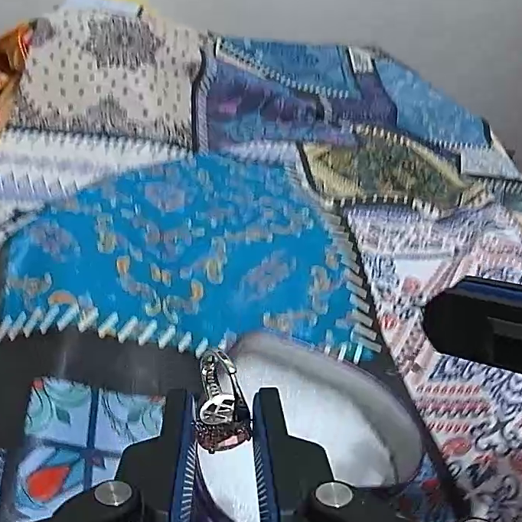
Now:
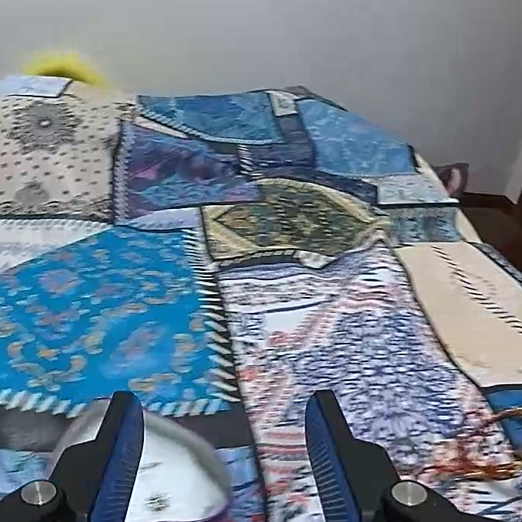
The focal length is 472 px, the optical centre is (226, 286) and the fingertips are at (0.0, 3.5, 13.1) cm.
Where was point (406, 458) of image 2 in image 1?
out of view
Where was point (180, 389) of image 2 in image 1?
[319, 331]
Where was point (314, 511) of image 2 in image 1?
[506, 473]
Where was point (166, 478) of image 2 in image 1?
[339, 434]
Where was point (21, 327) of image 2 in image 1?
[126, 242]
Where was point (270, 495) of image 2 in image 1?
[447, 456]
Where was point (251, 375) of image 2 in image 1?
[390, 323]
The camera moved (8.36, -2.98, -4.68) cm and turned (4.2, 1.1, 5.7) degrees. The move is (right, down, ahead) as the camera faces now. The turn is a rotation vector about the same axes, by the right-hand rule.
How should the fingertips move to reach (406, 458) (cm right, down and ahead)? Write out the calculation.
Match in image 1: out of view, so can't triangulate
Depth: about 24.0 cm
Right of the camera: about 10.2 cm
Down from the camera: about 9.8 cm
Offset = (right, down, depth) - fingertips = (10.2, 9.8, 24.0) - (0.0, 3.5, 13.1) = (10.2, 6.3, 10.9) cm
Would the fingertips close on that exact spot? no
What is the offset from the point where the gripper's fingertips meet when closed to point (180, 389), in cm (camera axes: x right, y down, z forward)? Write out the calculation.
Match in image 1: (319, 331)
Lens distortion: small
Corrected for the turn = (319, 331) rotated by (-4.2, -1.1, -5.7) degrees = (316, 357)
Disparity in x = 316 - 180 = 136 px
Pixels from centre = 316 - 226 = 90 px
Depth = (focal length * move right - pixels from centre * move ahead) / disparity = (472 * 8.36 - 90 * (-4.68)) / 136 = (3945.92 - (-421.2)) / 136 = 4367.12 / 136 = 32.1 cm
Right of the camera: about -3.2 cm
Down from the camera: about 7.2 cm
Offset = (right, down, depth) - fingertips = (-3.2, 7.2, 32.1) - (0.0, 3.5, 13.1) = (-3.2, 3.7, 19.0) cm
Would the fingertips close on that exact spot? no
